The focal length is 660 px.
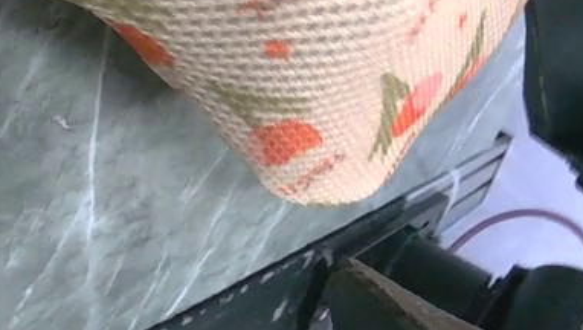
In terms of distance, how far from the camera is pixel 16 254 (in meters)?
0.157

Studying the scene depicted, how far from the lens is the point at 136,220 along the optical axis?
196mm

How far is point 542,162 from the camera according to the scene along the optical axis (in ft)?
2.233

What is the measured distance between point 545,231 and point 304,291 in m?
0.401

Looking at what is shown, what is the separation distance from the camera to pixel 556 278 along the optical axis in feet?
1.304

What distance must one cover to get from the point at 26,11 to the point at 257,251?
0.573 feet

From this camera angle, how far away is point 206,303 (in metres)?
0.268

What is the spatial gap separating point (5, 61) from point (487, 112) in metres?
0.469

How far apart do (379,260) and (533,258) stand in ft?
1.115

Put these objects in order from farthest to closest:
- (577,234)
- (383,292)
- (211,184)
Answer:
(577,234) → (211,184) → (383,292)

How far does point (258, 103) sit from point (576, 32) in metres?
0.195

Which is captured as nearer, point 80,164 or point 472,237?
point 80,164

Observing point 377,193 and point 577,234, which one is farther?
point 577,234

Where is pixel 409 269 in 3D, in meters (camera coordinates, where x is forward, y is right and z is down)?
(0.416, 0.069, 0.064)

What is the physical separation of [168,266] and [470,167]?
1.329 ft

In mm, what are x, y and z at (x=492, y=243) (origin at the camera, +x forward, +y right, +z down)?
(717, 200, 81)

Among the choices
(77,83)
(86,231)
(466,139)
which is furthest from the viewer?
(466,139)

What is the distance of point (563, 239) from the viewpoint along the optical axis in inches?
26.84

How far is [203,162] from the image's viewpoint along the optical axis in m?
0.216

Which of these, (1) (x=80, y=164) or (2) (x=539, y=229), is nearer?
(1) (x=80, y=164)

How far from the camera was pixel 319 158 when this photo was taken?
16.0cm

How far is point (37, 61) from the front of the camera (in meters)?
0.137

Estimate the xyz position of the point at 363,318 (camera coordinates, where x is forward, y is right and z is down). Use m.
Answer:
(0.126, 0.013, 0.029)
